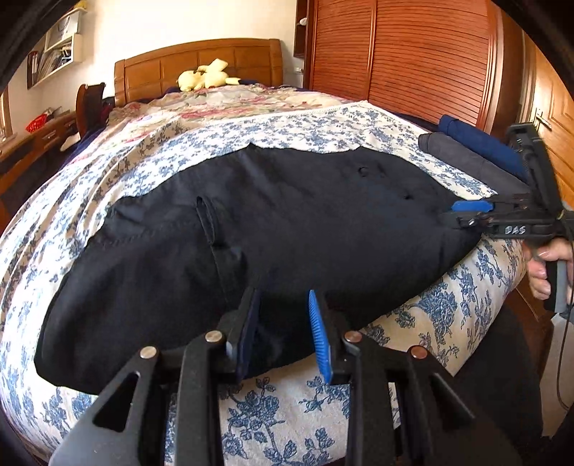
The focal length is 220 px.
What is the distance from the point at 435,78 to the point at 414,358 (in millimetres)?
1078

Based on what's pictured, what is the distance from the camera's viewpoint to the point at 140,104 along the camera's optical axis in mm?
1107

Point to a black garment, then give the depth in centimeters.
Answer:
(279, 229), 17.2 centimeters

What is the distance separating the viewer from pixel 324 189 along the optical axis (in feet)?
0.767

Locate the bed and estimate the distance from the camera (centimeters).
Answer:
(305, 129), 58.3 centimeters

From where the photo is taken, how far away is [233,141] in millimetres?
507

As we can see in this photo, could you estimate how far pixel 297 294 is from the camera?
133 mm

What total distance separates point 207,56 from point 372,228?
1.992 metres

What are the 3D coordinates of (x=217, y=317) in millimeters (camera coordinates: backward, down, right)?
(-123, 48, -41)

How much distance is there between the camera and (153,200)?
0.781ft

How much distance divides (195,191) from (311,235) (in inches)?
5.79

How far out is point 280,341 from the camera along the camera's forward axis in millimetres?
120

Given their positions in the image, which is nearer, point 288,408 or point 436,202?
point 288,408

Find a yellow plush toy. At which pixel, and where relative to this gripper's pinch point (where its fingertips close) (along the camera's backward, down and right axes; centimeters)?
(204, 75), offset (-112.8, -127.6, -61.6)

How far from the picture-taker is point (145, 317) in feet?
0.363

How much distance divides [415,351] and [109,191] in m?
0.481

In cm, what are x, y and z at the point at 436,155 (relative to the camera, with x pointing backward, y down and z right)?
(-46.0, -22.5, 40.9)

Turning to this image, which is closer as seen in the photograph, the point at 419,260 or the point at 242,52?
the point at 419,260

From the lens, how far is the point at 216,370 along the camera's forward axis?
0.062 metres

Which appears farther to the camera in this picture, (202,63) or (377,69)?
(202,63)
